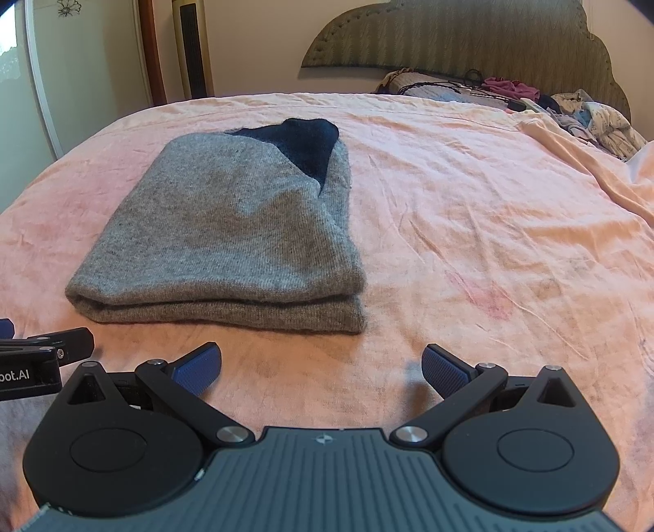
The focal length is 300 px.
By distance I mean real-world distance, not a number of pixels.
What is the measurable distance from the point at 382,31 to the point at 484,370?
1421mm

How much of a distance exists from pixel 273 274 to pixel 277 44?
1359 mm

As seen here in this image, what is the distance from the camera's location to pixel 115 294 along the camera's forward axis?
0.16 m

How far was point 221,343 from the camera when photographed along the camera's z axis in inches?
6.47

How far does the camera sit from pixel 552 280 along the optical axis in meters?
0.18

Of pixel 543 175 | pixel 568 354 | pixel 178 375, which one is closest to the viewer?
pixel 178 375

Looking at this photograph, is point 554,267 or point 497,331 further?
point 554,267

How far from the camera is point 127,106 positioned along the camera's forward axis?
1.01m

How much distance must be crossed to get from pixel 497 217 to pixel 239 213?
22.0 cm

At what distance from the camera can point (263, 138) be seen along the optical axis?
287mm

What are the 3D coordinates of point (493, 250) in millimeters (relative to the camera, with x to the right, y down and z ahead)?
(133, -18, 211)

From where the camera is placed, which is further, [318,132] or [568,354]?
[318,132]

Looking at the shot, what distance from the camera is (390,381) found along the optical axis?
14.7 cm

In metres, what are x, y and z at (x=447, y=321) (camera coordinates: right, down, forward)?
(0.076, 0.029, 0.172)

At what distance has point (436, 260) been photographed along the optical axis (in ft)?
0.68

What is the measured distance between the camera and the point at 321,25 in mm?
993

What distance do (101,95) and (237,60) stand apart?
633 millimetres

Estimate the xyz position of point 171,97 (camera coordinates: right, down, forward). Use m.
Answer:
(-0.774, -0.899, 1.220)

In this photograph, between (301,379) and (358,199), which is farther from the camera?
(358,199)

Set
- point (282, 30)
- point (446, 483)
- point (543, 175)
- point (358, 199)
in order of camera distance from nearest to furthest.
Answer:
point (446, 483), point (358, 199), point (543, 175), point (282, 30)

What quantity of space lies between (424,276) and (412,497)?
0.555 feet

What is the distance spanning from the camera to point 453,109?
1.770 ft

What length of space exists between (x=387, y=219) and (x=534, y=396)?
19.6 cm
